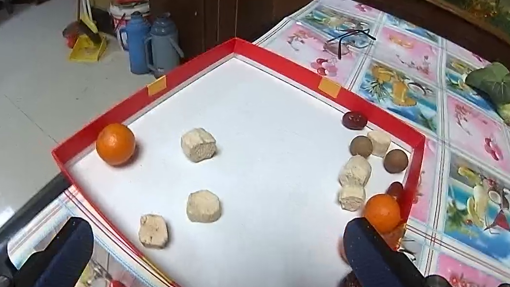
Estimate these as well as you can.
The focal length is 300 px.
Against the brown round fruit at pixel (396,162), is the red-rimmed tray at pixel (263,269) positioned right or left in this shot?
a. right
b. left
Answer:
b
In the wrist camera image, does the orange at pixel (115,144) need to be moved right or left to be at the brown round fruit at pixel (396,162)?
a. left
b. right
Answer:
b
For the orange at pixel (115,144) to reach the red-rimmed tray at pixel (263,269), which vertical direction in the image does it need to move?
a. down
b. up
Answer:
a
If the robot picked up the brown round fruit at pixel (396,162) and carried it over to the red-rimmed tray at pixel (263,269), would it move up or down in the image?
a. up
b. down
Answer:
b
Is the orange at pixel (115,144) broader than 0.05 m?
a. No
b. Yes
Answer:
a
